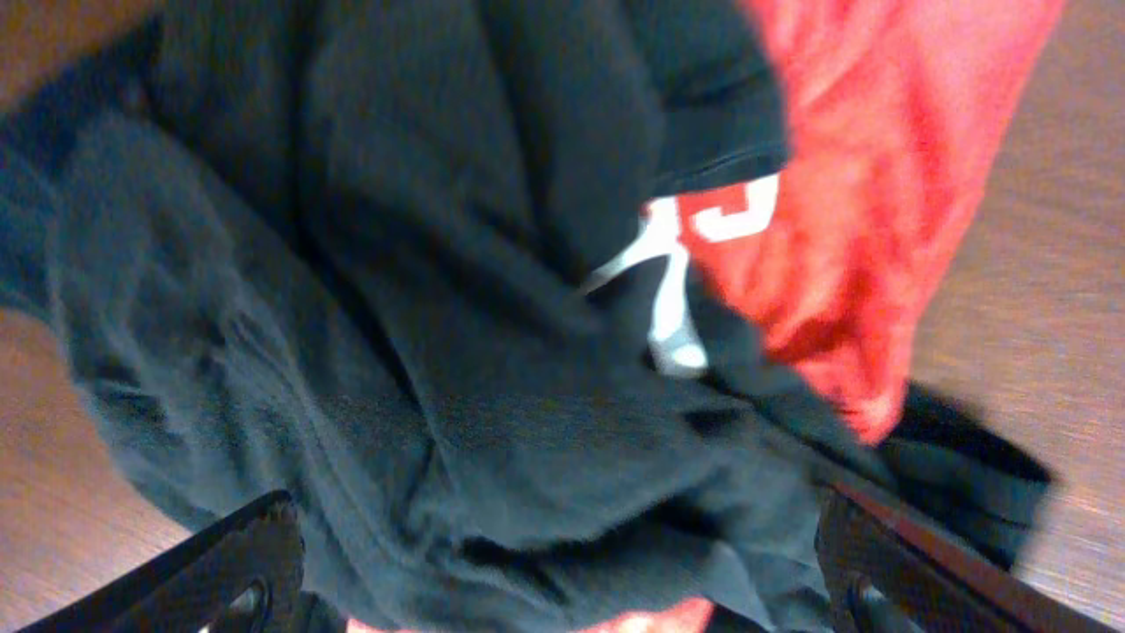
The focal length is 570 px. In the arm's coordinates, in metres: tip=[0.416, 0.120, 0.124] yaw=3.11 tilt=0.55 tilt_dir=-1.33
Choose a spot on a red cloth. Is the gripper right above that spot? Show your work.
Red cloth: at (904, 71)
Spot straight below the gripper: (584, 477)
Error right in the picture ≈ 0.103 m
Error up in the picture ≈ 0.129 m
Picture right, in the arm's axes = (cos(yaw), sin(yaw)) = (cos(3.11), sin(3.11)) = (-1.000, 0.032)
Picture up, in the arm's axes = (-sin(yaw), cos(yaw)) = (-0.032, -1.000)
Move = error right × picture right + error up × picture up = 0.103 × (-1.000, 0.032) + 0.129 × (-0.032, -1.000) = (-0.107, -0.126) m
Target = tip + move = (0.416, 0.120) + (-0.107, -0.126) = (0.309, -0.006) m
Distance to move = √((-0.107)² + (-0.126)²) = 0.165 m
Lined up (within 0.02 m)? 0.165 ≥ 0.02, so no
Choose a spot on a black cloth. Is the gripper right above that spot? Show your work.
Black cloth: at (334, 234)
Spot straight below the gripper: (584, 477)
Error right in the picture ≈ -0.065 m
Error up in the picture ≈ 0.058 m
Picture right, in the arm's axes = (cos(yaw), sin(yaw)) = (cos(3.11), sin(3.11)) = (-1.000, 0.032)
Picture up, in the arm's axes = (-sin(yaw), cos(yaw)) = (-0.032, -1.000)
Move = error right × picture right + error up × picture up = -0.065 × (-1.000, 0.032) + 0.058 × (-0.032, -1.000) = (0.063, -0.060) m
Target = tip + move = (0.416, 0.120) + (0.063, -0.060) = (0.479, 0.060) m
Distance to move = √(0.063² + (-0.060)²) = 0.087 m
Lined up (within 0.02 m)? 0.087 ≥ 0.02, so no
